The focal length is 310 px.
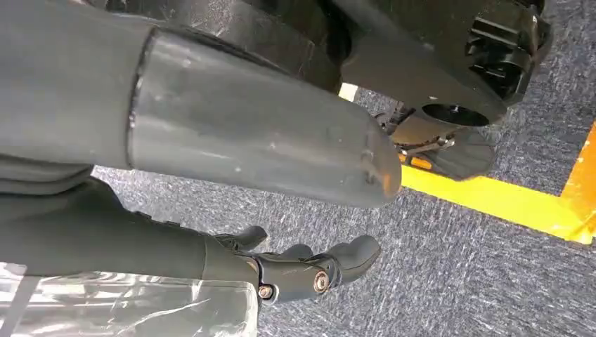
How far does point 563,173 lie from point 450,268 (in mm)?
228

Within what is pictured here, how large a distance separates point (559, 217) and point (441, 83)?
17.22 inches

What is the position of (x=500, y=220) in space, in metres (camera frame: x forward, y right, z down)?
(0.498, 0.333, 0.082)

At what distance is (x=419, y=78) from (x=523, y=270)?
45.9cm

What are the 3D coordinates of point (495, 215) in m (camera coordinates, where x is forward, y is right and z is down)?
(0.503, 0.329, 0.074)

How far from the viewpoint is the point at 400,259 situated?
0.576 metres

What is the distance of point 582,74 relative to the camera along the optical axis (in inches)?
18.35

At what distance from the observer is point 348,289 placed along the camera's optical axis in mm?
621

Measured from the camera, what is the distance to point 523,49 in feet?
0.599

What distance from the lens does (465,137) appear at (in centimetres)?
52.7

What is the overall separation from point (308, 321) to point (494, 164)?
48.3cm

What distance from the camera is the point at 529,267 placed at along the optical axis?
47.1 centimetres

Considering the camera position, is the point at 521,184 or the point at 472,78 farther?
the point at 521,184

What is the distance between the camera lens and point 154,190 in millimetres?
1014

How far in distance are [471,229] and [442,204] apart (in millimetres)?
63

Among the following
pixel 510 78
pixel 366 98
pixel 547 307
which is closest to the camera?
pixel 510 78

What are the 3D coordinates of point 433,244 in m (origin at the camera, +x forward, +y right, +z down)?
(0.548, 0.245, 0.134)

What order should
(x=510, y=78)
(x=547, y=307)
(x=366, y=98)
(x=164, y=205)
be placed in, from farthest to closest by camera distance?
1. (x=164, y=205)
2. (x=366, y=98)
3. (x=547, y=307)
4. (x=510, y=78)

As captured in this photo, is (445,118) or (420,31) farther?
(445,118)

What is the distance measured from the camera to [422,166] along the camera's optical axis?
1.864 feet

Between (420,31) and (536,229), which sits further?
(536,229)

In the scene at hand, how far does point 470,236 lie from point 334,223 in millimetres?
259

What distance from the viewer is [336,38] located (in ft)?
0.476
